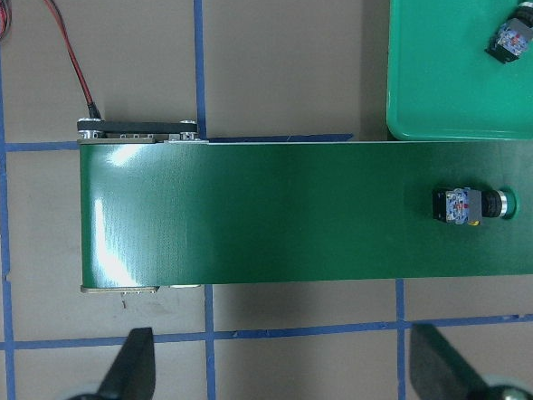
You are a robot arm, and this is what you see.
wrist-cam TCP alignment to the belt button at 469,205 - Right: 8.5 inches, up: 0.2 inches.
the belt button at 469,205 along-axis distance ahead of gripper - 11.0 inches.
